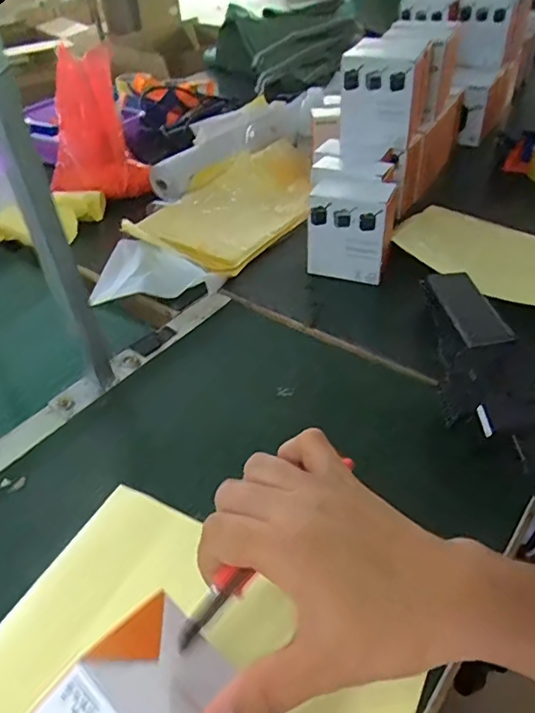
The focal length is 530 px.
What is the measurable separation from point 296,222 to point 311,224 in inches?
3.80

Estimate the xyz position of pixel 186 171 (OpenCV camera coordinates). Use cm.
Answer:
(-13.6, -31.0, 89.6)

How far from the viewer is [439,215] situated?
32.65 inches

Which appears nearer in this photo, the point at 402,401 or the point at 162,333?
the point at 402,401

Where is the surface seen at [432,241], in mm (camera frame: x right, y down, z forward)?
(270, -188, 873)

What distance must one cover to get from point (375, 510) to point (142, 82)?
1.191m

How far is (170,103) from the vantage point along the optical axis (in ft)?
3.714

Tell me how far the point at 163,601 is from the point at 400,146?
0.668m

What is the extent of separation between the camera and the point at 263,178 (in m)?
0.886

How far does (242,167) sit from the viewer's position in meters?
0.902

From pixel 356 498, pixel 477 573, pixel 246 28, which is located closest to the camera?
pixel 477 573

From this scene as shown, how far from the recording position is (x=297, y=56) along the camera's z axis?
1162 mm

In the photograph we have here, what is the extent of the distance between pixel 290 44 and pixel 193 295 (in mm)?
792

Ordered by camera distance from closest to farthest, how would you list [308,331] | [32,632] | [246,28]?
[32,632], [308,331], [246,28]

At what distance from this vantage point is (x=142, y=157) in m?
0.999

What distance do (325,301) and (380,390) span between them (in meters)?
0.222

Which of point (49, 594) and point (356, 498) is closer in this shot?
point (356, 498)

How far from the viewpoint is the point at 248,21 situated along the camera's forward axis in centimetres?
117.1

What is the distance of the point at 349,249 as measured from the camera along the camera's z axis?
26.37 inches

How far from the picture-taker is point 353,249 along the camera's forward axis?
2.188 ft

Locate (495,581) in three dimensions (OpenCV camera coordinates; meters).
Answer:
(0.107, 0.105, 0.250)

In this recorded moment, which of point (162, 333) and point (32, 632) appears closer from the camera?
point (32, 632)

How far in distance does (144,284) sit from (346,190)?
11.13 inches
